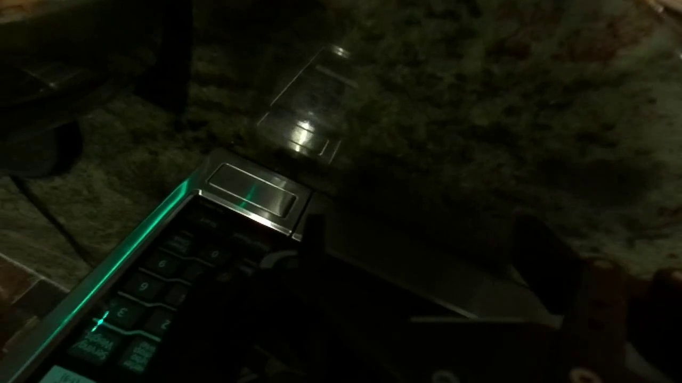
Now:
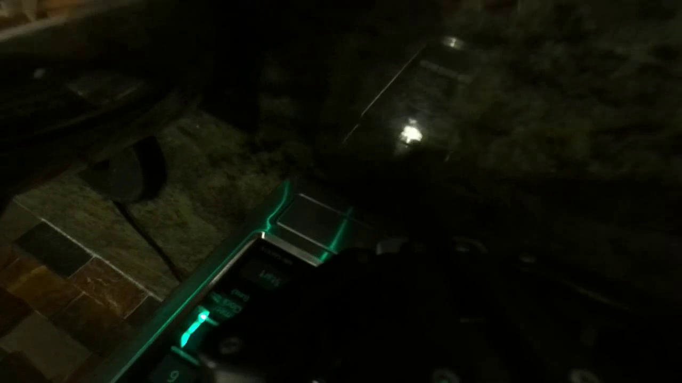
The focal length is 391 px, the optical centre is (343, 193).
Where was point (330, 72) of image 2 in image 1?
[252, 69]
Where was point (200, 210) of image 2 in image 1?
[116, 185]
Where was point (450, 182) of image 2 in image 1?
[340, 156]
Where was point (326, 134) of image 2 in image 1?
[246, 117]
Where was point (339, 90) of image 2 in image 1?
[258, 84]
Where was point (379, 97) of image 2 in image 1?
[290, 91]
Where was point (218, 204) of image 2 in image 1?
[137, 178]
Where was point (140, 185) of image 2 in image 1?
[53, 160]
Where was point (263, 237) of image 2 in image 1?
[200, 193]
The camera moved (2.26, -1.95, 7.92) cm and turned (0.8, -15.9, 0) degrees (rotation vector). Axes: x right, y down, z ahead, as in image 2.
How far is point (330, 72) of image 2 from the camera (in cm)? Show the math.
In image 1: (252, 69)
Lens distortion: small
Corrected for the turn = (252, 69) rotated by (-0.8, 15.9, 0) degrees = (362, 78)
Disparity in x = 362 - 330 = 32 px
Pixels from centre = 362 - 343 = 19 px
Depth = (focal length × move right - pixels from centre × move ahead) / disparity = (391 × 2.26 - 19 × 7.92) / 32 = (883.66 - 150.48) / 32 = 733.18 / 32 = 22.9 cm
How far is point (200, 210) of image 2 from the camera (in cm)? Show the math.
In image 1: (116, 185)
Lens distortion: small
Corrected for the turn = (116, 185) rotated by (-0.8, 15.9, 0) degrees = (244, 191)
Disparity in x = 244 - 200 = 44 px
Pixels from centre = 244 - 343 = -99 px
Depth = (focal length × move right - pixels from centre × move ahead) / disparity = (391 × 2.26 - (-99) × 7.92) / 44 = (883.66 - (-784.08)) / 44 = 1667.74 / 44 = 37.9 cm
